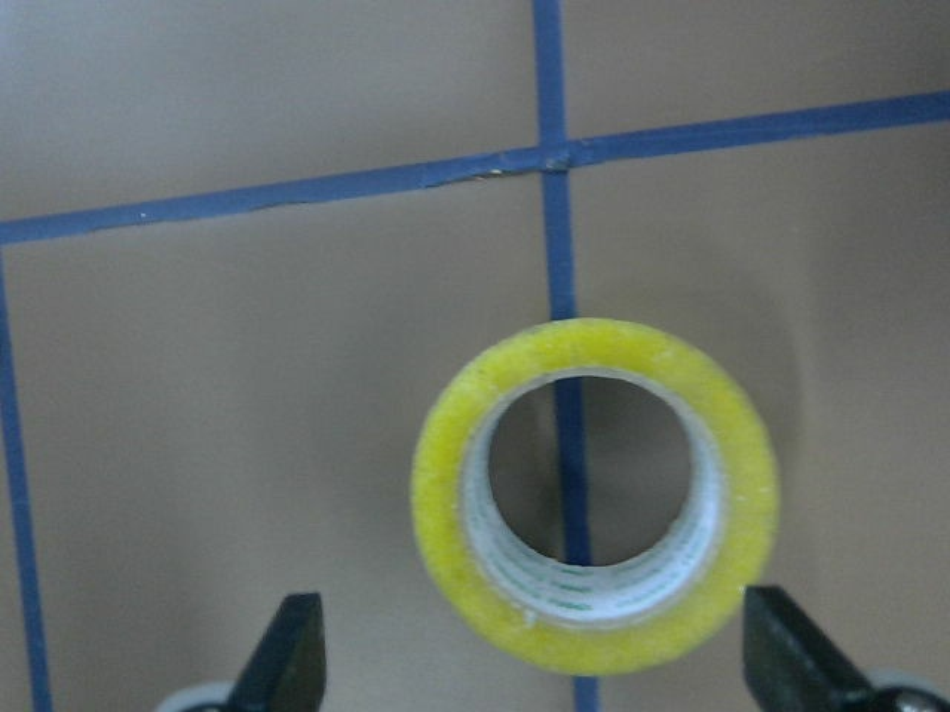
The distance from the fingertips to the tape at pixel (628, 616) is 66 millimeters.
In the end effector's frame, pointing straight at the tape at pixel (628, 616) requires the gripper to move down.
